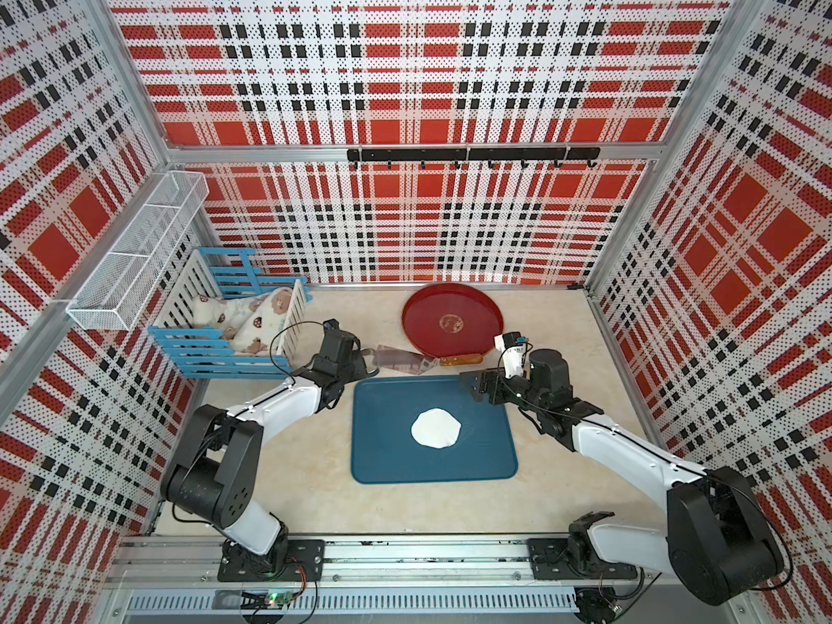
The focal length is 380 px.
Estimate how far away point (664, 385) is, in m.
0.96
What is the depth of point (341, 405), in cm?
97.4
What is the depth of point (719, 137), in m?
0.79
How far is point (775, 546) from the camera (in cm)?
42.1
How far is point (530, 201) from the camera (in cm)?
105.3
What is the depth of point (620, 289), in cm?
114.0
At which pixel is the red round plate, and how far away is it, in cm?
(440, 321), 114.4 cm
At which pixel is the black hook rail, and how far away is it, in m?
(556, 155), 0.905 m
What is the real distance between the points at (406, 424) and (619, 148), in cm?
83.5
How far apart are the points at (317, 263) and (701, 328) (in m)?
1.03
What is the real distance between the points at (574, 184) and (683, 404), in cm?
60.7
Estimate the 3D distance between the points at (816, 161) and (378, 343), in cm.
93.4
